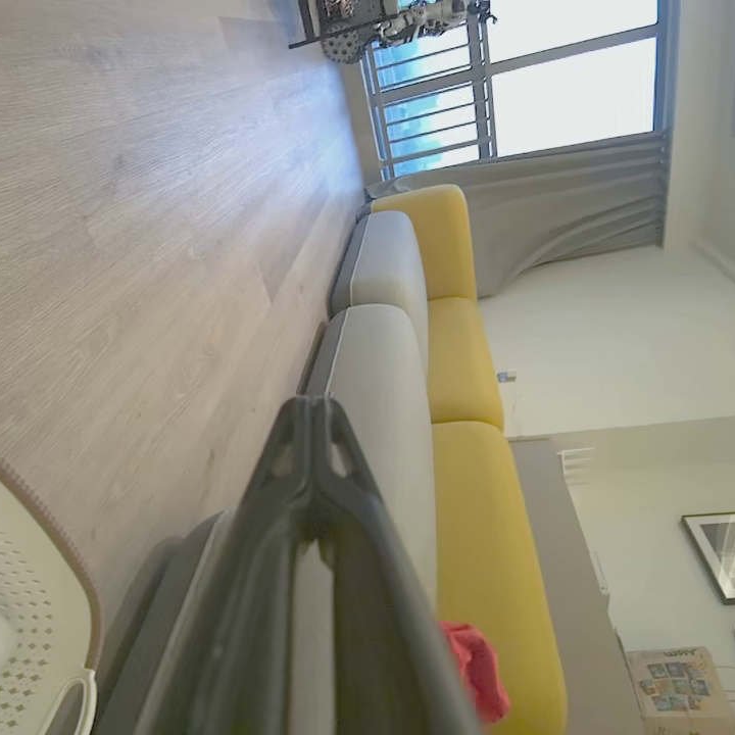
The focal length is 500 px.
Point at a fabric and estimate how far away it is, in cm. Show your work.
Location: (567, 202)
Edge pixels: (515, 156), (536, 264)
Size in pixels = √((536 − 515)² + (264 − 156)²) = 110 px
Actual size ≈ 80.8 cm
Depth = focal length × actual size ÷ size in pixels = 500 × 80.8 ÷ 110 = 367.3 cm
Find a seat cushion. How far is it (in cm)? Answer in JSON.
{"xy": [489, 575], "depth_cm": 149.5}
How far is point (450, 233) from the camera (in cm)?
301.5
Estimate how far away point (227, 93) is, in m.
1.357
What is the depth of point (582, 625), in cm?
157.6
